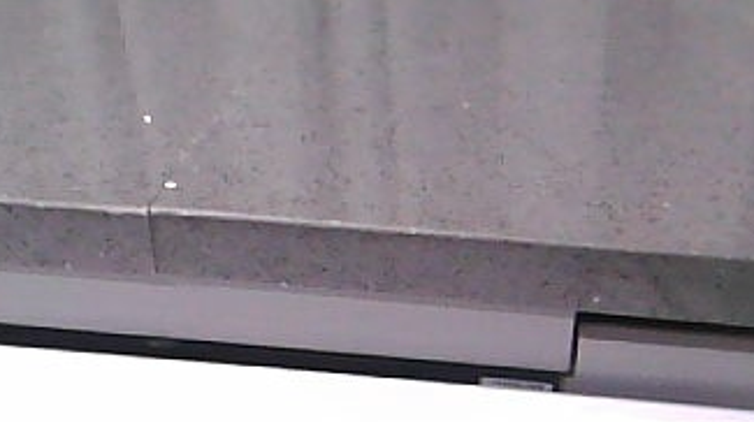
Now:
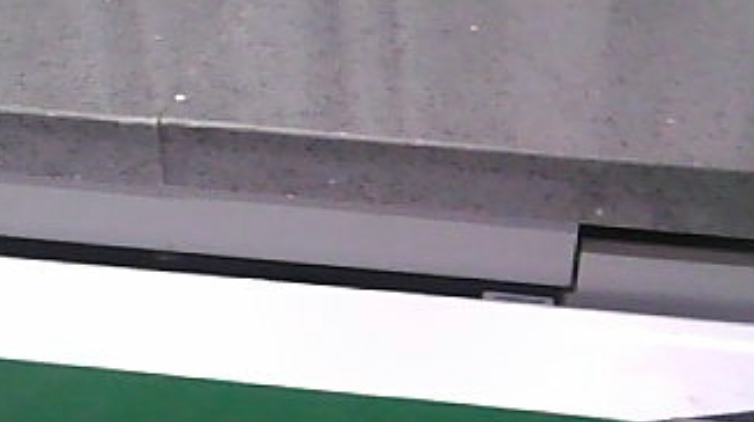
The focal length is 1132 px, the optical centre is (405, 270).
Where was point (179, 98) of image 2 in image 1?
[170, 185]
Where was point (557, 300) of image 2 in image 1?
[556, 385]
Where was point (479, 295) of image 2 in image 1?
[476, 381]
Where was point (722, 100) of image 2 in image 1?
[718, 182]
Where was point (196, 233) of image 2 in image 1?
[188, 319]
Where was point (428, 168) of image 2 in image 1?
[422, 257]
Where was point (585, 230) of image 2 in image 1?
[583, 317]
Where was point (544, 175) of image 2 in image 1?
[540, 263]
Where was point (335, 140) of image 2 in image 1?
[328, 230]
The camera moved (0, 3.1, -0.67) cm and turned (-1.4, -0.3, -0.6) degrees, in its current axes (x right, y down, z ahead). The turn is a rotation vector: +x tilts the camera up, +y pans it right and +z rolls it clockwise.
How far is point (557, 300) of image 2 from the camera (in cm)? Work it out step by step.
Match in image 1: (556, 385)
Lens distortion: small
Corrected for the turn = (556, 385) rotated by (1.4, 0.3, 0.6) degrees = (561, 359)
Parallax in y = 359 - 300 = 59 px
Pixels from centre = 359 - 270 = 89 px
Depth = (focal length * move down - pixels from centre * move ahead) / parallax = (1132 * 3.1 - 89 * (-0.67)) / 59 = (3509.2 - (-59.63)) / 59 = 3568.83 / 59 = 60.5 cm
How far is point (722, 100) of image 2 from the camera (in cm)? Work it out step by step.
Match in image 1: (718, 182)
Lens distortion: small
Corrected for the turn = (718, 182) rotated by (1.4, 0.3, 0.6) degrees = (726, 157)
Parallax in y = 157 - 100 = 57 px
Pixels from centre = 157 - 270 = -113 px
Depth = (focal length * move down - pixels from centre * move ahead) / parallax = (1132 * 3.1 - (-113) * (-0.67)) / 57 = (3509.2 - 75.71) / 57 = 3433.49 / 57 = 60.2 cm
